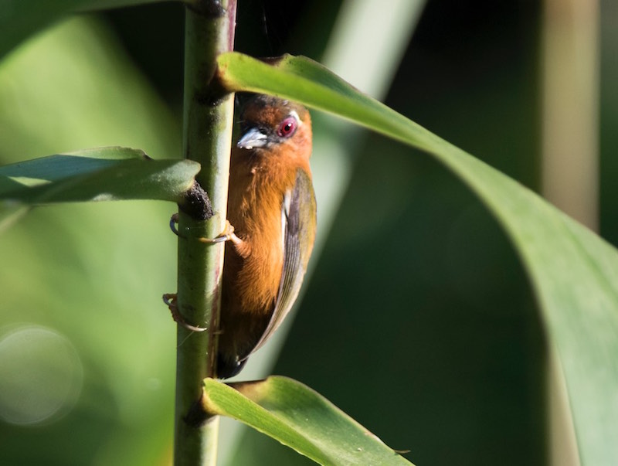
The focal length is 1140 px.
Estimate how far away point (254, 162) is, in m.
0.365
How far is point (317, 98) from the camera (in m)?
0.195
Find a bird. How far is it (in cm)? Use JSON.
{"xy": [264, 226], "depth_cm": 34.5}
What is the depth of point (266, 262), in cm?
34.1
